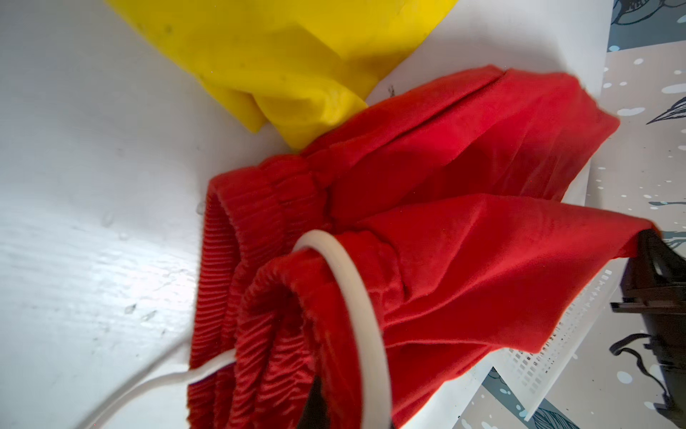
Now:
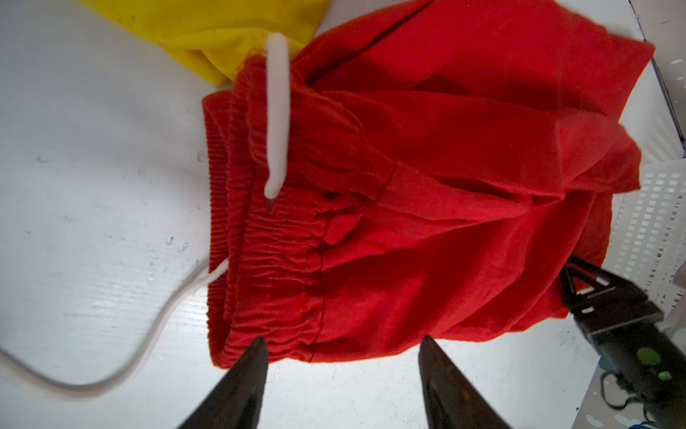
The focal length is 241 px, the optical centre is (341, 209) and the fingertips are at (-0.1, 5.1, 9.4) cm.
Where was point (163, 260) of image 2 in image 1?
[115, 333]
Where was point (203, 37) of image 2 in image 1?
[259, 79]
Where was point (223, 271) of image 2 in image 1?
[214, 371]
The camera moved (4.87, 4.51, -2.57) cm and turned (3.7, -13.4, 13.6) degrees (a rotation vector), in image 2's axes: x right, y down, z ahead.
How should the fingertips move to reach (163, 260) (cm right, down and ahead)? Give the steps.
Match in image 1: (115, 333)
Lens distortion: small
Without the rotation = (115, 333) rotated by (-3.7, 13.4, -13.6) degrees = (227, 371)
Disparity in y = 371 - 260 = 111 px
Pixels from centre = 371 - 209 = 162 px
Depth = (focal length · move down - pixels from centre · move ahead) / disparity = (241 · 4.51 - 162 · (-2.57)) / 111 = (1086.91 - (-416.34)) / 111 = 1503.25 / 111 = 13.5 cm
Right of the camera ≈ -10.0 cm
Down from the camera ≈ 2.7 cm
From the fingertips = (right, down, depth) - fingertips = (-10.0, 2.7, 13.5) - (-0.1, 5.1, 9.4) = (-9.9, -2.4, 4.1) cm
Between the fingers? no
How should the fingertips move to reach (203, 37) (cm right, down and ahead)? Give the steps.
Match in image 1: (259, 79)
Lens distortion: small
Without the rotation = (259, 79) rotated by (-3.7, 13.4, -13.6) degrees = (296, 120)
Disparity in x = 296 - 203 = 93 px
Pixels from centre = 296 - 341 = -45 px
Depth = (focal length · move right - pixels from centre · move ahead) / disparity = (241 · 4.87 - (-45) · (-2.57)) / 93 = (1173.67 - 115.65) / 93 = 1058.02 / 93 = 11.4 cm
Right of the camera ≈ -6.6 cm
Down from the camera ≈ -7.6 cm
From the fingertips = (right, down, depth) - fingertips = (-6.6, -7.6, 11.4) - (-0.1, 5.1, 9.4) = (-6.5, -12.7, 2.0) cm
Between the fingers? no
